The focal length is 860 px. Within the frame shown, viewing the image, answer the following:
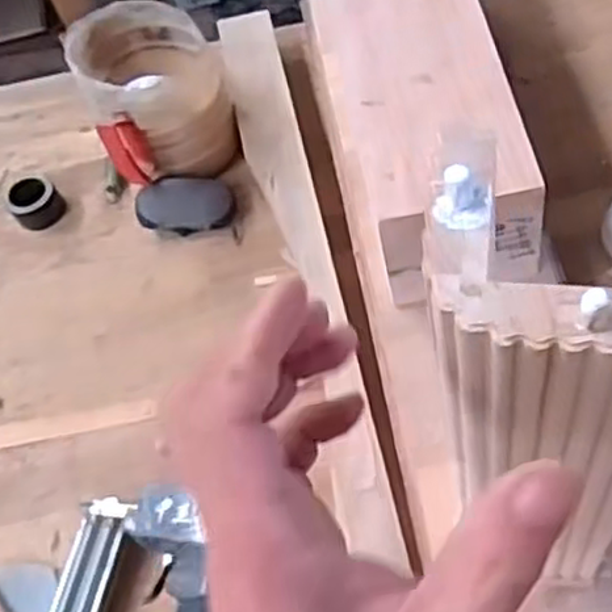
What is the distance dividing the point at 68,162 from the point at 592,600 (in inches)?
25.47

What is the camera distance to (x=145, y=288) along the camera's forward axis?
82.7 cm

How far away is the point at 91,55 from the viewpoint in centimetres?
84.7

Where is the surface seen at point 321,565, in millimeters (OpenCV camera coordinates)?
(5, 67, 222)

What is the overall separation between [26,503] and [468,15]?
1.703 feet

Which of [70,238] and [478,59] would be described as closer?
[478,59]

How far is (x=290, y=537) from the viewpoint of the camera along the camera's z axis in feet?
0.724

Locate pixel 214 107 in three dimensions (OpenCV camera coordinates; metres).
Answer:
(-0.082, -0.190, 0.853)

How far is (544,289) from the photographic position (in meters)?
0.281

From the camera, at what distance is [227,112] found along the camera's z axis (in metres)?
0.854

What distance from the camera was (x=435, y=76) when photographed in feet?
2.090

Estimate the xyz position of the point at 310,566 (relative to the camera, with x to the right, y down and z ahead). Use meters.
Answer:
(0.002, 0.066, 0.220)

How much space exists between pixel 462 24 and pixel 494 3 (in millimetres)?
305

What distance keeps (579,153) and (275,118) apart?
29.8cm

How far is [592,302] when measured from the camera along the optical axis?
263mm

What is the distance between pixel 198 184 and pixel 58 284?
6.20 inches

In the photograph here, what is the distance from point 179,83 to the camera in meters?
0.791

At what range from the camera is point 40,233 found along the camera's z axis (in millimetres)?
872

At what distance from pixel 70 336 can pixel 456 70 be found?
415 mm
